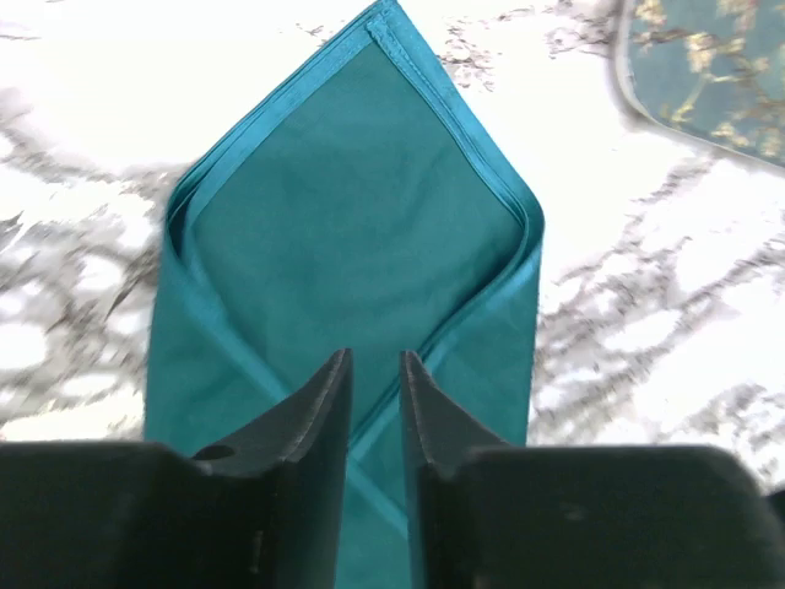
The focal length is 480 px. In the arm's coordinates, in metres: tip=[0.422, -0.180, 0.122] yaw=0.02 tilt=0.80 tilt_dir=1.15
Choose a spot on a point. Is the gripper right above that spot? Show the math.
Point: pixel (385, 25)
Spot straight below the gripper: (302, 306)
Gap right in the picture ≈ 0.045 m
Gap up in the picture ≈ 0.136 m
Picture right, in the arm's axes = (cos(yaw), sin(yaw)) = (cos(0.02), sin(0.02)) = (1.000, 0.020)
Picture up, in the arm's axes = (-sin(yaw), cos(yaw)) = (-0.020, 1.000)
Move = gap right × picture right + gap up × picture up = 0.045 × (1.000, 0.020) + 0.136 × (-0.020, 1.000) = (0.042, 0.137) m
Goal = tip + move = (0.422, -0.180) + (0.042, 0.137) = (0.464, -0.043) m
Distance to move = √(0.042² + 0.137²) = 0.143 m
Lined up (within 0.02 m)? 0.143 ≥ 0.02, so no
